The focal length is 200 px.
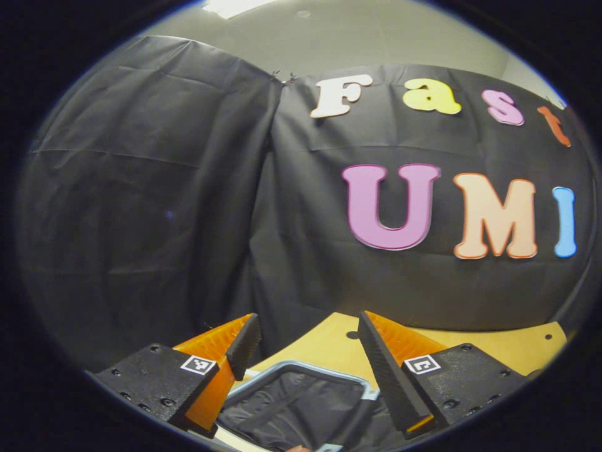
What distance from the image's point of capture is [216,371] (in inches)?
2.48

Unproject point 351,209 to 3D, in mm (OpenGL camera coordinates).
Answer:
(168, 61, -653)

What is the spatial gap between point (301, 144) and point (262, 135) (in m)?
0.189

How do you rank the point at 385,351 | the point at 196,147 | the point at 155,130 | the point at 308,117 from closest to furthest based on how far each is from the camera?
the point at 385,351 < the point at 155,130 < the point at 196,147 < the point at 308,117

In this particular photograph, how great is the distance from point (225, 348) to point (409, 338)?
0.363 feet

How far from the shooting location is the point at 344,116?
66.8 cm

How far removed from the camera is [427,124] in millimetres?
503

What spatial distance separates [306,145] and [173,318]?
91.1cm

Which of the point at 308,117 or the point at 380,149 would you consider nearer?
the point at 380,149

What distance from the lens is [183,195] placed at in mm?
581

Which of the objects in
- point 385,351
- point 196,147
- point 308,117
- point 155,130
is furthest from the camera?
point 308,117

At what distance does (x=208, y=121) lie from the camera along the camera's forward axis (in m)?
0.607

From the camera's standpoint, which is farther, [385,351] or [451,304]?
[451,304]

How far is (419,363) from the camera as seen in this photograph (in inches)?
2.32

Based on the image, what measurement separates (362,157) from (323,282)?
21.17 inches

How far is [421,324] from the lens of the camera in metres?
0.532

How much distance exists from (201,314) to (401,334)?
30.17 inches

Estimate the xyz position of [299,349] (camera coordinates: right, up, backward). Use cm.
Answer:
(-0.8, -40.5, -48.0)

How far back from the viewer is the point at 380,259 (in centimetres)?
60.8

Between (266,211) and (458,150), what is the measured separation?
30.30 inches

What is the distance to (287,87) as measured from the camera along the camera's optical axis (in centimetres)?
86.1

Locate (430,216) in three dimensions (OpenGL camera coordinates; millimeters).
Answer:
(390, 36, -515)

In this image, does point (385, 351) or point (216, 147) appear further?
point (216, 147)
